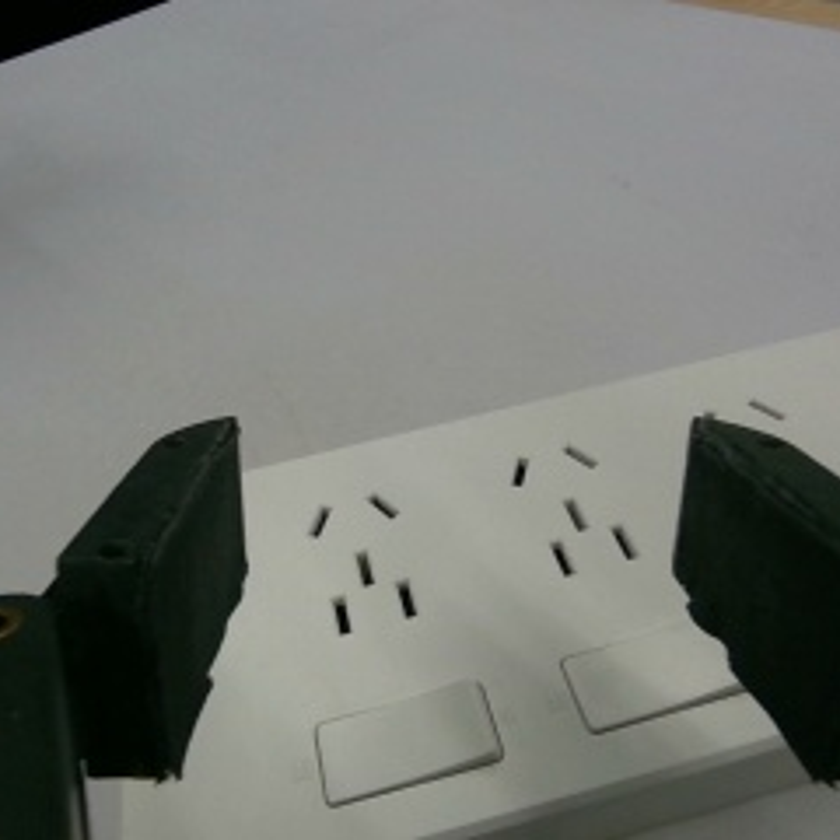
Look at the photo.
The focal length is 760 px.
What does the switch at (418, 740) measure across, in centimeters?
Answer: 1.3 cm
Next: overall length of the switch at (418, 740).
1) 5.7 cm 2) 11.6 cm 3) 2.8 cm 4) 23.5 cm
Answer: 3) 2.8 cm
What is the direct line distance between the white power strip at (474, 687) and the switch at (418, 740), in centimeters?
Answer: 1.3 cm
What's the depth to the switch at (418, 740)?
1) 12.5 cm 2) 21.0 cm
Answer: 1) 12.5 cm
